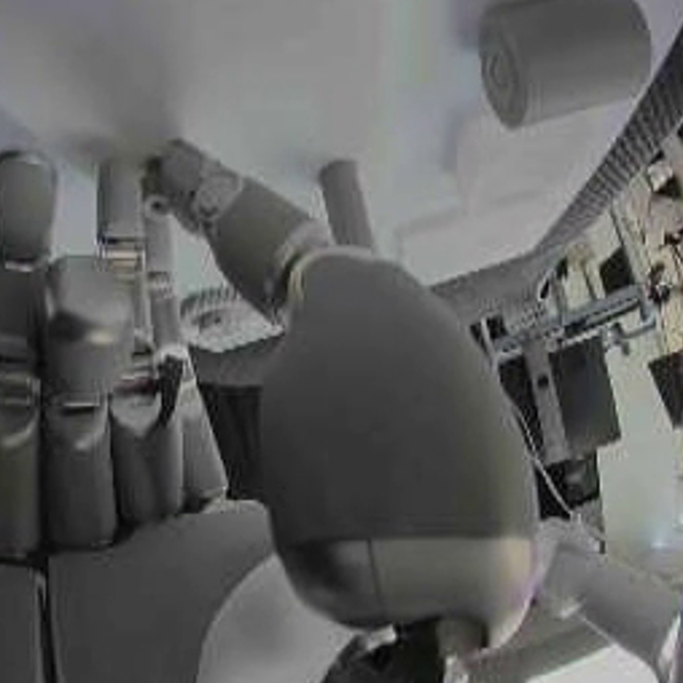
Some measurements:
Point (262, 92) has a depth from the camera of 4.1 in.
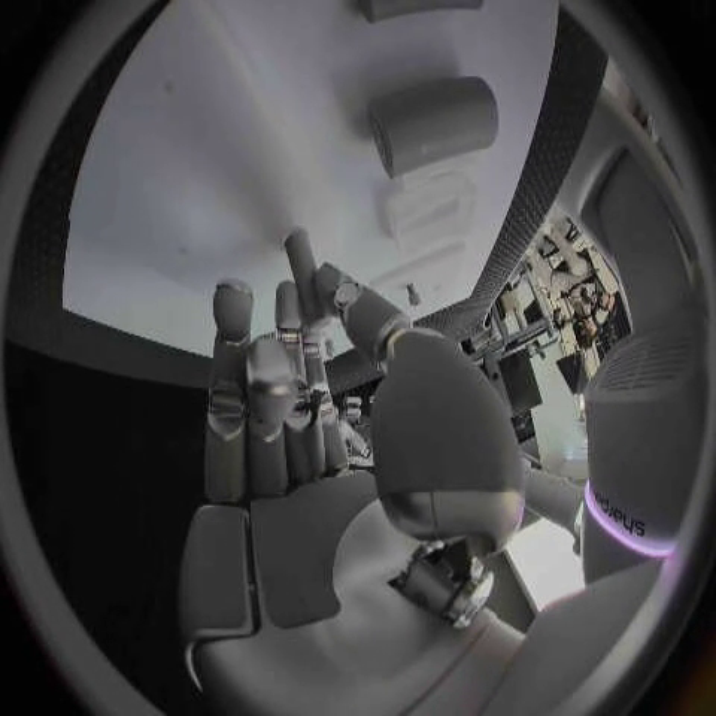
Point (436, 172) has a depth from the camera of 4.2 in.
